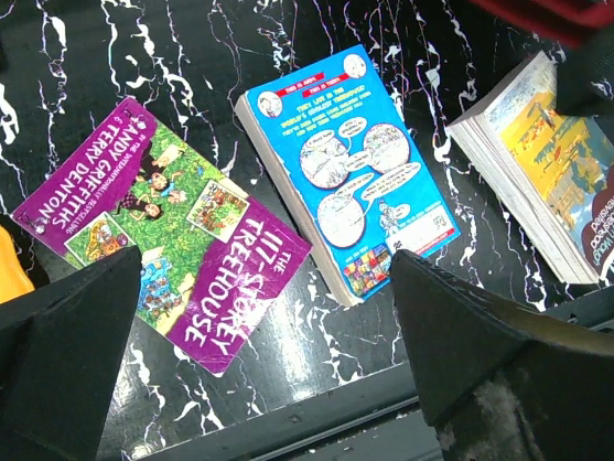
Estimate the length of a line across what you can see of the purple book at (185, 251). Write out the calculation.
True size ≈ 19.5 cm
Edges: (70, 157), (263, 315)
Apparent size = √((263 − 70)² + (315 − 157)²) = 249 px
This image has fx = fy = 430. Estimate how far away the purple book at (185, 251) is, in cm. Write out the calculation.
Distance from the camera = focal length × true size / apparent size = 430 × 19.5 / 249 = 33.7 cm
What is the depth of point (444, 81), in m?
0.43
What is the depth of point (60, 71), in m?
0.36
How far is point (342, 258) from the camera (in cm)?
35.3
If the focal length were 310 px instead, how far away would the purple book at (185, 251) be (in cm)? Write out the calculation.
Distance from the camera = focal length × true size / apparent size = 310 × 19.5 / 249 = 24.3 cm
